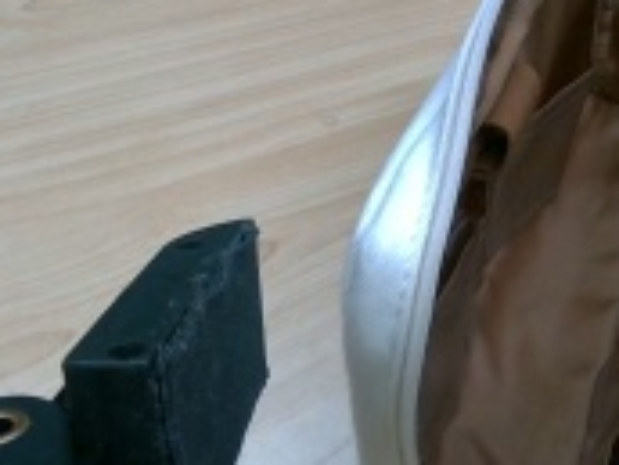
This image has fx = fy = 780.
### Taking depth into account, what's the distance between point (606, 91) and point (408, 70) (m)? Tell me briefly.
Around 0.082 metres.

### Could you estimate how far the pouch seen at (566, 315) is from the camera (m)? Tell me briefly. (Use 'NOT_FOUND' if it's out of view.)
Estimated at 0.236 metres.

